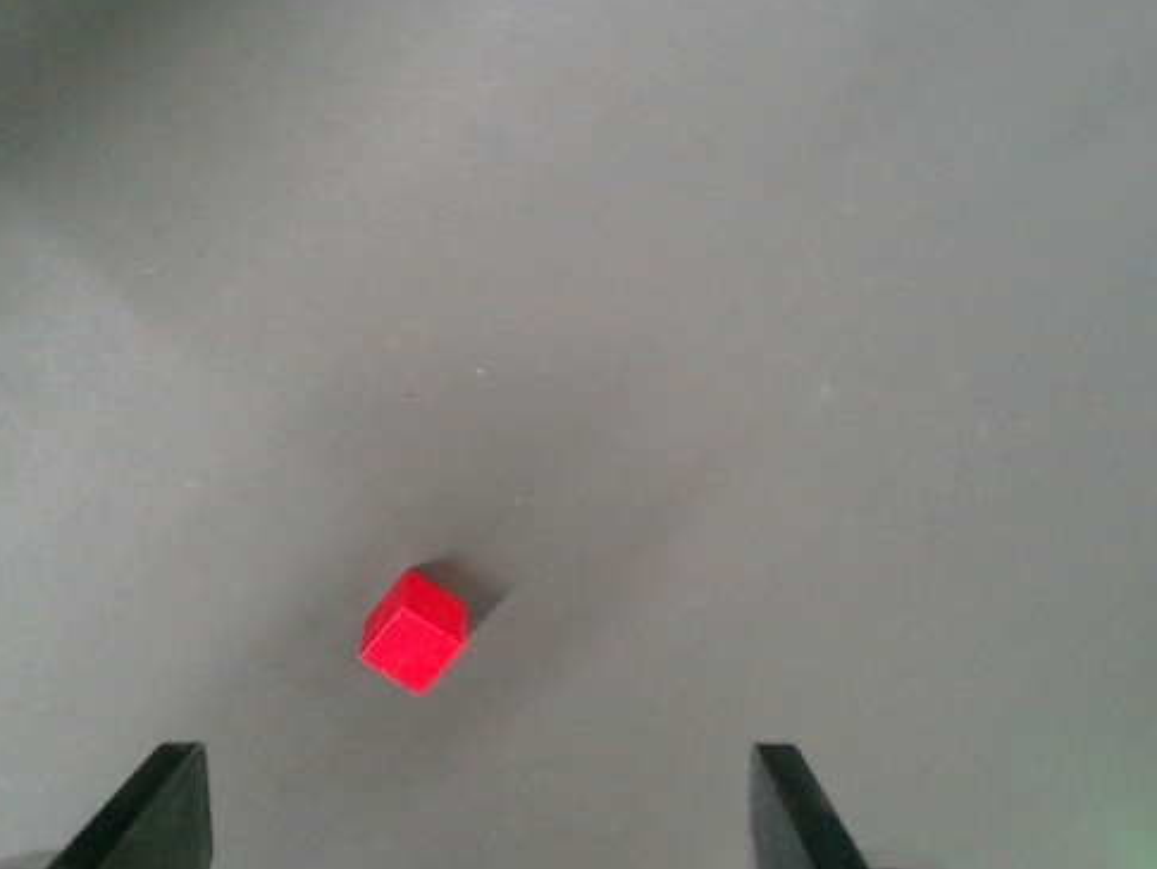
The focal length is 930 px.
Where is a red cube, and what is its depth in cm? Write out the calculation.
Location: (416, 626)
Edge pixels: (386, 675), (442, 591)
Size in the image = sqrt((442 - 386)^2 + (675 - 591)^2) = 101 px
True size ≈ 4.6 cm
Distance = focal length * true size / size in the image = 930 * 4.6 / 101 = 42.4 cm
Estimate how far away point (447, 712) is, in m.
0.474
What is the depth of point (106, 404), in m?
0.407
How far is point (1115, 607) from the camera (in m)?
0.492
